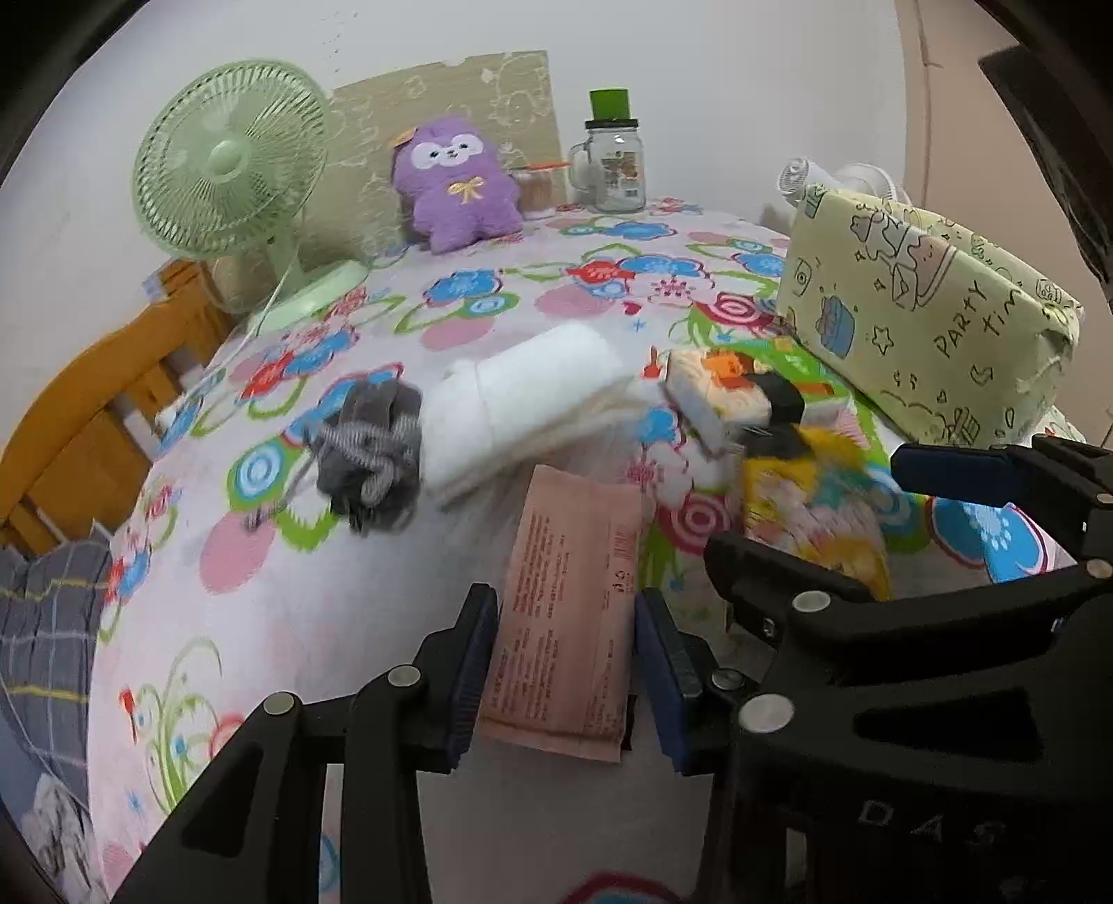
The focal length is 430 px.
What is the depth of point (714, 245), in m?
0.372
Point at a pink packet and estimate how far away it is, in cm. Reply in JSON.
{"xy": [558, 676], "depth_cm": 10.4}
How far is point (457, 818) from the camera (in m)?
0.091
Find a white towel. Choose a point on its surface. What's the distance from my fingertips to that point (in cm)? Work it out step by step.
Where the fingertips would meet: pixel (560, 597), depth ~ 13.1 cm
White towel: pixel (550, 390), depth ~ 15.1 cm
Ahead = object depth - fingertip depth = 15.1 - 13.1 = 2.0 cm
Right of the fingertips ~ -0.4 cm
Down from the fingertips ~ -6.9 cm
Straight-line distance = sqrt(ahead**2 + right**2 + down**2) = sqrt(2.0**2 + (-0.4)**2 + (-6.9)**2) = 7.2 cm
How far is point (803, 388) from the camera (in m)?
0.158
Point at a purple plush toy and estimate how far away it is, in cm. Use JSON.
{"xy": [453, 180], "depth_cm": 40.6}
